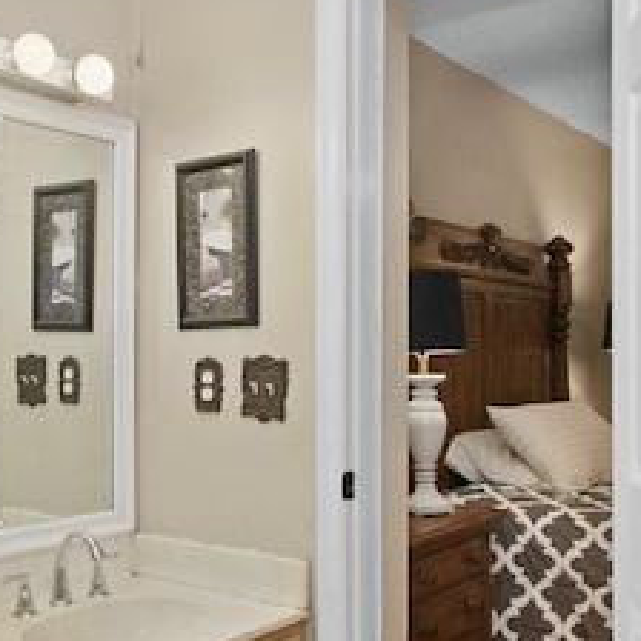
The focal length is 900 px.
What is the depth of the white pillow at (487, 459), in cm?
356.6
